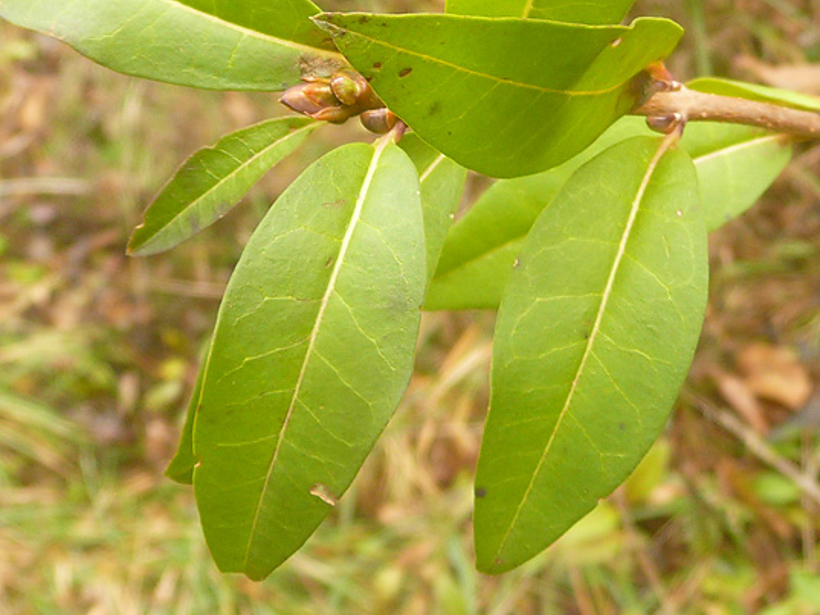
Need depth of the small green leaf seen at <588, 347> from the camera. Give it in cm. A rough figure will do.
The distance between the camera and the small green leaf seen at <588, 347> comes out to 17 centimeters.
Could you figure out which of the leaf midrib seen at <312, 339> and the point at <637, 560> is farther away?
Comparing the point at <637, 560> and the leaf midrib seen at <312, 339>, the more distant object is the point at <637, 560>.
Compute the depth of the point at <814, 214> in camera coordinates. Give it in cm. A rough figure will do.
The point at <814, 214> is at a depth of 42 centimeters.
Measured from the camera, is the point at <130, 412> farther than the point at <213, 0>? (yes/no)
Yes
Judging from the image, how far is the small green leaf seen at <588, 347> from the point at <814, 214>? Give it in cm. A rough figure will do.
The direct distance between the small green leaf seen at <588, 347> and the point at <814, 214> works out to 27 centimeters.
